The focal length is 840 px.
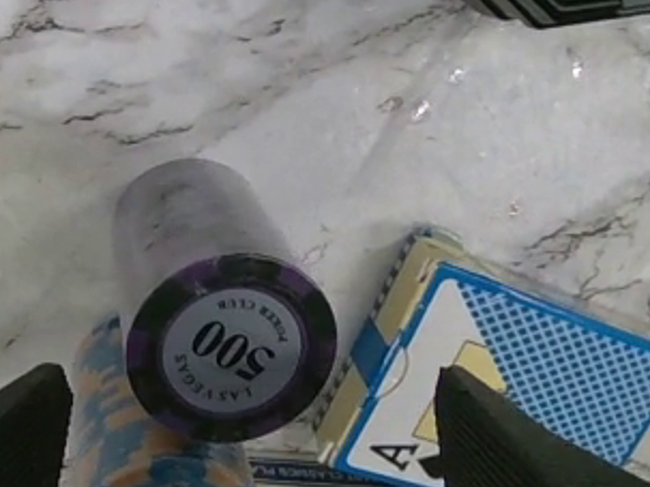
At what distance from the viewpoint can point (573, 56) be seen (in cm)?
22.4

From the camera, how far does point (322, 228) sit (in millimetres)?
223

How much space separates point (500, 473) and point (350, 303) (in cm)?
13.2

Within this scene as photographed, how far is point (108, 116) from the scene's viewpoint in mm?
199

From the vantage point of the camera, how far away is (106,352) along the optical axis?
0.202 metres

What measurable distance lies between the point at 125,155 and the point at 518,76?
0.336 feet

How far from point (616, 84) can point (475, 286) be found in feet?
0.223

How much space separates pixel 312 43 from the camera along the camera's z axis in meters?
0.205

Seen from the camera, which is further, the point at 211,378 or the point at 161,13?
the point at 161,13

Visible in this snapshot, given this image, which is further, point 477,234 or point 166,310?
point 477,234

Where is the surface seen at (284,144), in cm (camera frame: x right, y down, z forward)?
(-1.0, -2.5, 21.2)

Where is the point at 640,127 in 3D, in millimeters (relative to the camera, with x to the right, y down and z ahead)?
(87, -32, 236)

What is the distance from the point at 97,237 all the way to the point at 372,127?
0.245 feet

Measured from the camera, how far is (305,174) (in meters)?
0.216

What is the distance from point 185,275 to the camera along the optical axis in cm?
14.6

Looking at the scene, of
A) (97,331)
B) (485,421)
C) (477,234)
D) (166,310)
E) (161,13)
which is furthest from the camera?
(477,234)

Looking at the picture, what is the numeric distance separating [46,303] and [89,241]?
20 millimetres

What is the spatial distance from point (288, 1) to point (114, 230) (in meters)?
0.069

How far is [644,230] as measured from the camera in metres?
0.249

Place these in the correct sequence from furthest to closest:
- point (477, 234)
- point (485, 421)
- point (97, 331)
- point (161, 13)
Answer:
point (477, 234)
point (97, 331)
point (161, 13)
point (485, 421)

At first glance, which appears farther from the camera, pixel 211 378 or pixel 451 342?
pixel 451 342

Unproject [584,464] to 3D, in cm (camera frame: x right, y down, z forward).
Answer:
(3.0, 2.6, 9.8)

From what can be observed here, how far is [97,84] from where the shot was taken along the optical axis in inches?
7.69
